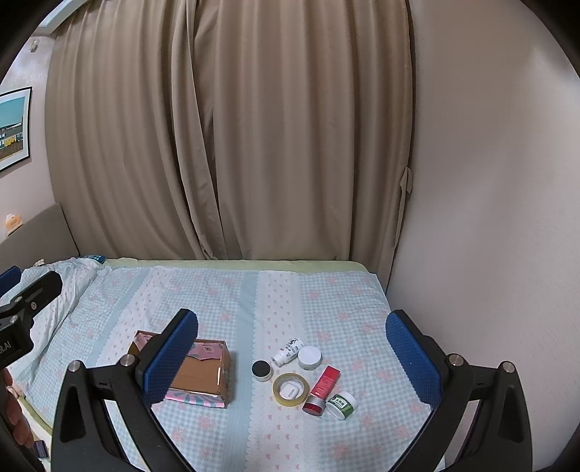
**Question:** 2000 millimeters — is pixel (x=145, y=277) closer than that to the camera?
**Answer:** yes

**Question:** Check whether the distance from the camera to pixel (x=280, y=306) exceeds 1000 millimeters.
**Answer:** no

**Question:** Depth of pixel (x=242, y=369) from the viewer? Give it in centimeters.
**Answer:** It's roughly 57 centimeters from the lens.

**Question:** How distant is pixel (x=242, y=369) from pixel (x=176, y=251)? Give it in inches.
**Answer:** I get 29 inches.

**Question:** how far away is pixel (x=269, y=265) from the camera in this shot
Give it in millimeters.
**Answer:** 1016 millimeters.

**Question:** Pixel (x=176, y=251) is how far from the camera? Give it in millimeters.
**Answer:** It's 1045 millimeters away.

